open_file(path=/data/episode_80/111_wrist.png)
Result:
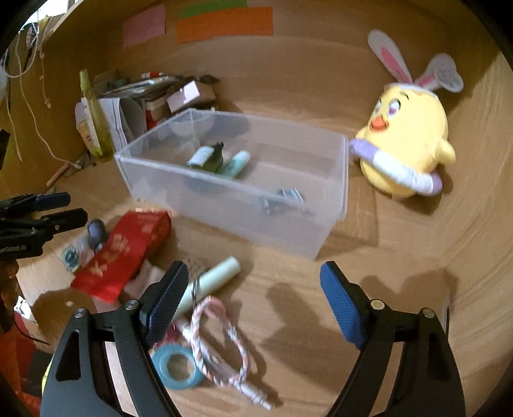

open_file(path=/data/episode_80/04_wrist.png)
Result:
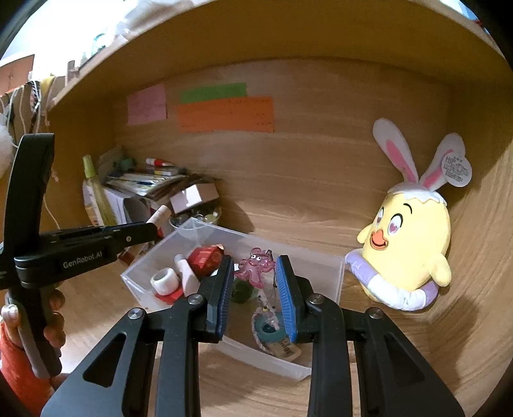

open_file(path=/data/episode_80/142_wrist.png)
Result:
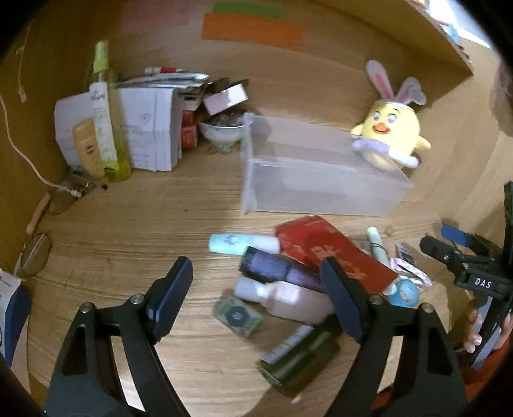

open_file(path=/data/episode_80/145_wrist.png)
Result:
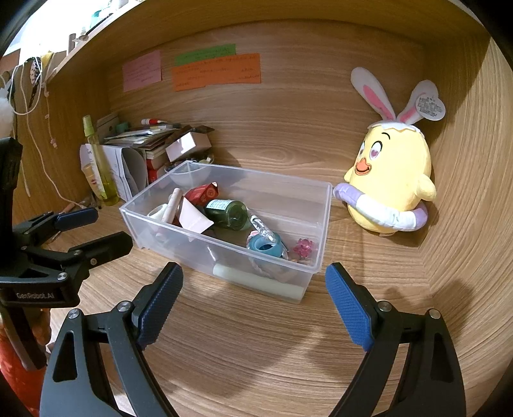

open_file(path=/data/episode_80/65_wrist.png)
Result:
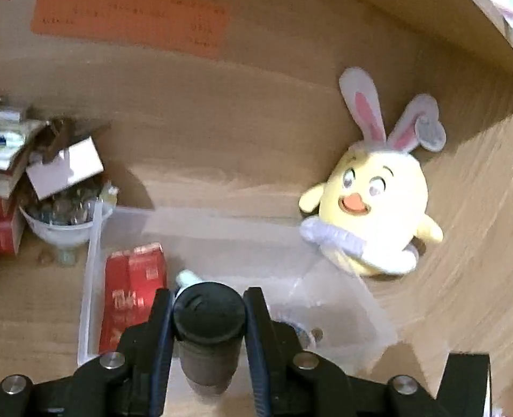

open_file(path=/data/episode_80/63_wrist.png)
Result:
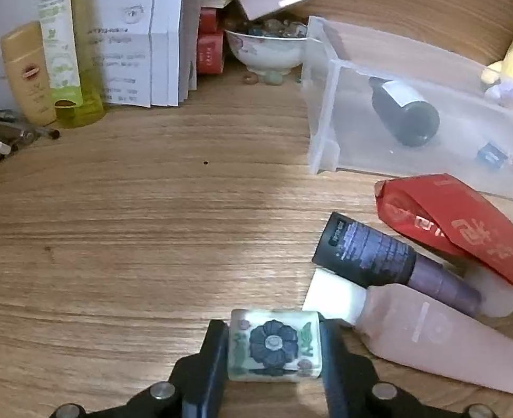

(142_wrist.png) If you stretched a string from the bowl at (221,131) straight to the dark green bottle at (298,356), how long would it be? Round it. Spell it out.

thirty-three centimetres

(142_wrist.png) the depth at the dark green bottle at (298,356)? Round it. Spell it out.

ten centimetres

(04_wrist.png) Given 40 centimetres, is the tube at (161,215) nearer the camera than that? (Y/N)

Y

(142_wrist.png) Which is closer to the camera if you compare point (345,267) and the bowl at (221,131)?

point (345,267)

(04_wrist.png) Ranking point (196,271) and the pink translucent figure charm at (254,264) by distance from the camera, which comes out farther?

point (196,271)

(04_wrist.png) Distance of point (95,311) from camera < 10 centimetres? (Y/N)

N

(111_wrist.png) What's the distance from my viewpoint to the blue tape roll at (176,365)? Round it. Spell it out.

twelve centimetres

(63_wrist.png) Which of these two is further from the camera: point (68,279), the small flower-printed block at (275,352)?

point (68,279)

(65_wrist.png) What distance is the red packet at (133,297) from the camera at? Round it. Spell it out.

twenty-five centimetres

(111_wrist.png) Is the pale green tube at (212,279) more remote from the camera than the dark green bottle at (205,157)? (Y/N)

N

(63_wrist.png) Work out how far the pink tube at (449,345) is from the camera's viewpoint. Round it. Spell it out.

eleven centimetres

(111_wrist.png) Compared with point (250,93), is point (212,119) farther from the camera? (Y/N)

N

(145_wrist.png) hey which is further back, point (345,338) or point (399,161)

point (399,161)

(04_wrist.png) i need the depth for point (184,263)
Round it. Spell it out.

twenty-seven centimetres

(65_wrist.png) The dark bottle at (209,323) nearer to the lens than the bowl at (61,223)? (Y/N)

Y

